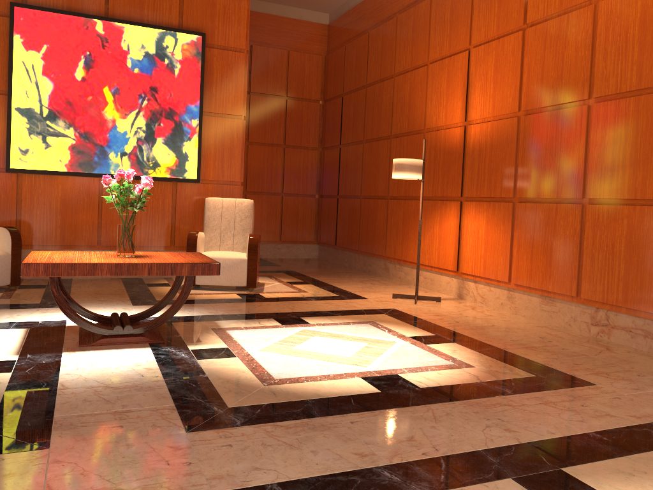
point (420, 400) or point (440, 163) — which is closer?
point (420, 400)

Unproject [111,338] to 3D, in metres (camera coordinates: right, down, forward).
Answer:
(-1.36, 0.73, 3.57)

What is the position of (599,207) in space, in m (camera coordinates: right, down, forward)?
(2.13, -0.12, 4.41)

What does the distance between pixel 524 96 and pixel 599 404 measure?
315 centimetres

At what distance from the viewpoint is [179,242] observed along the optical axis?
663 cm

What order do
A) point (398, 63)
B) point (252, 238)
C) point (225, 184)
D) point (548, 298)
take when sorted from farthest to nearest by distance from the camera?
point (398, 63)
point (225, 184)
point (252, 238)
point (548, 298)

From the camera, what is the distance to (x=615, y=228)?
14.0 ft

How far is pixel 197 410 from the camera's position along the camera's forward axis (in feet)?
8.35

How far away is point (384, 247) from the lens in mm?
7531

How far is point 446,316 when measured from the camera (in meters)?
5.03

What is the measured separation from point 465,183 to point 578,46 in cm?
178

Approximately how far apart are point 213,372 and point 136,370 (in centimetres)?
42

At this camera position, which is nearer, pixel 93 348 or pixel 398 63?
pixel 93 348

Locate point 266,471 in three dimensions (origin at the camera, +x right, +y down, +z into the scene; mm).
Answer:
(-214, 883, 2007)

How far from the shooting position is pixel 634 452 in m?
2.31

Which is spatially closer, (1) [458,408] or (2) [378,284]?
(1) [458,408]

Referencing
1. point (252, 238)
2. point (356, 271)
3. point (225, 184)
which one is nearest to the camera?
point (252, 238)

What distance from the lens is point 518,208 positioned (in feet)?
17.1

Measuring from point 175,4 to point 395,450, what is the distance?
19.0ft

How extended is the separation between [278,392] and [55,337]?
5.80 feet

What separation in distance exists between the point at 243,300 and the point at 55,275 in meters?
2.22

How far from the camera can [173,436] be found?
226 centimetres

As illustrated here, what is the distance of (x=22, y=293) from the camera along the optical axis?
5192 millimetres
